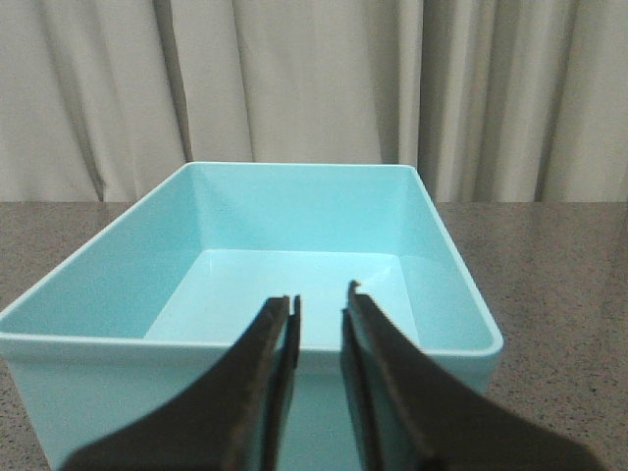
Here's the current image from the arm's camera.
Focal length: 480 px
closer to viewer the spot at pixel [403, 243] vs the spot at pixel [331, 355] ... The spot at pixel [331, 355].
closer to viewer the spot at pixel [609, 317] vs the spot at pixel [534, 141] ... The spot at pixel [609, 317].
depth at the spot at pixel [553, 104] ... 0.677 m.
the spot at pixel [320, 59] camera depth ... 0.626 m.
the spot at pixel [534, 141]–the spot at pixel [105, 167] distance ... 0.605 m.
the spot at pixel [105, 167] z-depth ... 0.688 m.
